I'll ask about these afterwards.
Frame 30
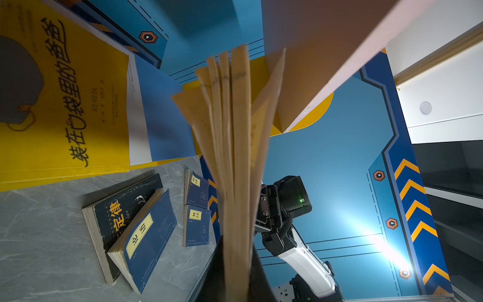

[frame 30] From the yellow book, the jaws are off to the right as seen in the photo.
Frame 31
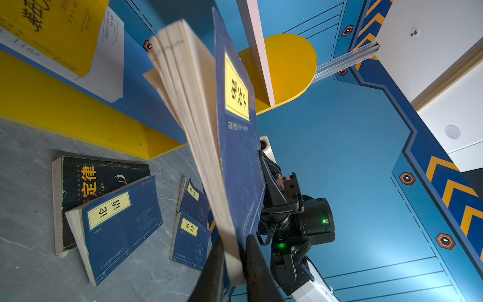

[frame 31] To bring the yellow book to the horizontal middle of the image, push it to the right.
